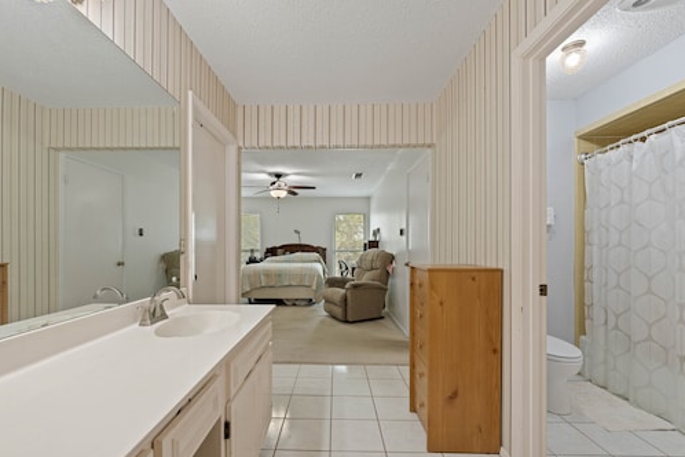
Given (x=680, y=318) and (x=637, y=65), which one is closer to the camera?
(x=680, y=318)

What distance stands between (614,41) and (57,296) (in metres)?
3.31

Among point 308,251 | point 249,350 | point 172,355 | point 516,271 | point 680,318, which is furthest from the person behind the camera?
point 308,251

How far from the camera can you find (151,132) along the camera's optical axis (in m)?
1.68

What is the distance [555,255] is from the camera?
3.03 m

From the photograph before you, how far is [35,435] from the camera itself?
566mm

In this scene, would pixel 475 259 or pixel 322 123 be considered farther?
pixel 322 123

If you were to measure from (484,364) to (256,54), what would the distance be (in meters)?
2.44

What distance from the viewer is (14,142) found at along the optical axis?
3.11 ft

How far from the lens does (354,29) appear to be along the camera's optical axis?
2.12 m

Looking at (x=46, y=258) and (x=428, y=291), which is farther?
(x=428, y=291)

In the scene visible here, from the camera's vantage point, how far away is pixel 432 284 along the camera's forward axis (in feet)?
6.25

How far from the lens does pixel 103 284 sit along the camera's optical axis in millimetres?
1319

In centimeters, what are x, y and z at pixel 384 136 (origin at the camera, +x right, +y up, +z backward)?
(38, 84, -321)

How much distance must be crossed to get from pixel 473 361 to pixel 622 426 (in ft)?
3.89

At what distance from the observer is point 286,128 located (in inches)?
125

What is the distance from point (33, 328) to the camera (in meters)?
0.96

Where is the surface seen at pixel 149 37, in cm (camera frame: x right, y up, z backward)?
(-98, 95, -169)

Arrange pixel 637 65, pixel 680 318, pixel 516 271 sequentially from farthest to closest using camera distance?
pixel 637 65
pixel 680 318
pixel 516 271

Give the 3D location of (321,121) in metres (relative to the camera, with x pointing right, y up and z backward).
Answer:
(-0.21, 0.99, -3.20)

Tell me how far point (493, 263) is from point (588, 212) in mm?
1535

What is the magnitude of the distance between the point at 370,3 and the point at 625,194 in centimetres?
226

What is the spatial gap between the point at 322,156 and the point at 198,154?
8.88 feet
